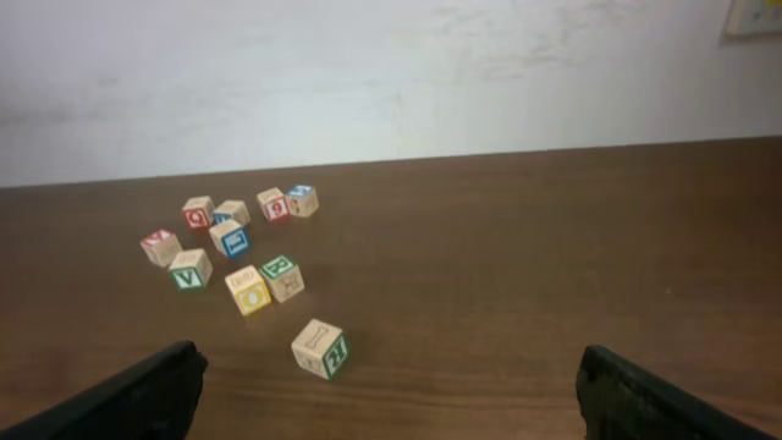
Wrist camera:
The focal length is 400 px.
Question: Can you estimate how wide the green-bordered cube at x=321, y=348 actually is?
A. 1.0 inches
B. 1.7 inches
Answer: B

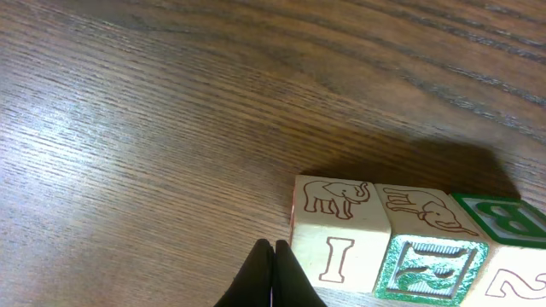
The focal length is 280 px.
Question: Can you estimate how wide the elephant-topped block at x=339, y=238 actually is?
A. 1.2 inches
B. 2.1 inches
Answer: A

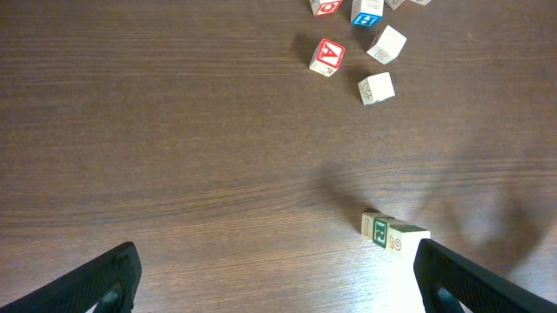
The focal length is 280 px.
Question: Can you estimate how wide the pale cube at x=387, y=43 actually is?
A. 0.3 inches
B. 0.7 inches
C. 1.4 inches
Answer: C

